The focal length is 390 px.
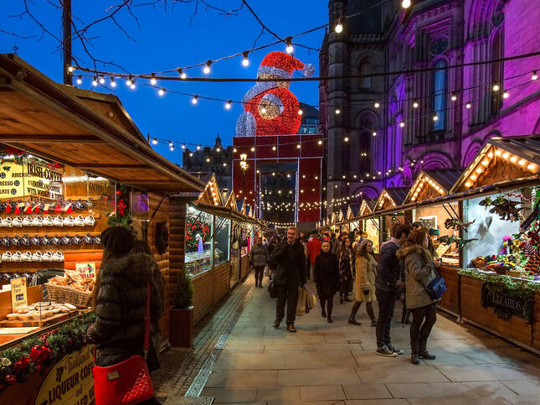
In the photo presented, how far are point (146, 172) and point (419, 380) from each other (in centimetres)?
403

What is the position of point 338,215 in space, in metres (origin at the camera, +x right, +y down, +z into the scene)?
(5.29, 1.03, 30.52)

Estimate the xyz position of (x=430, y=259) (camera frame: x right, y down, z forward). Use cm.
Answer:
(219, 78, 544)

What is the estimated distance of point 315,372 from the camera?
5099 millimetres

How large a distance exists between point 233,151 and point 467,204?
29098 mm

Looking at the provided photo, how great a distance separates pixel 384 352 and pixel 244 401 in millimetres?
2473

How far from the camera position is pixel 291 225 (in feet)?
144

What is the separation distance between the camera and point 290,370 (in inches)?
205

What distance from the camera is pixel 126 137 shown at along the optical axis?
10.4ft

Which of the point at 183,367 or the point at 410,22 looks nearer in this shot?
the point at 183,367

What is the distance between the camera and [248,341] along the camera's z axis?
6.61 metres

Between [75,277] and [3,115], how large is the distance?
3312 mm

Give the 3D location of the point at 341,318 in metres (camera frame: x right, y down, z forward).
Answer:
(1.52, 2.47, 8.49)

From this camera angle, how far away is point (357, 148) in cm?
4214

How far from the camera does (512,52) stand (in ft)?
55.6

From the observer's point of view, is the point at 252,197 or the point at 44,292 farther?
the point at 252,197

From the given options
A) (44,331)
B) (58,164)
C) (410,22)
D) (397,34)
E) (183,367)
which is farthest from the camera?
(397,34)

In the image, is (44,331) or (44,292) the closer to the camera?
(44,331)

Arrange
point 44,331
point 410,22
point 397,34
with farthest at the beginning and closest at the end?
point 397,34
point 410,22
point 44,331

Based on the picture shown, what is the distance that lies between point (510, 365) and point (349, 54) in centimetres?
4028

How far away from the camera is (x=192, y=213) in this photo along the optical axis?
28.6 feet

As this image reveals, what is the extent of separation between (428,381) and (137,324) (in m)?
3.63

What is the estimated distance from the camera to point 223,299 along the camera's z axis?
1109 centimetres
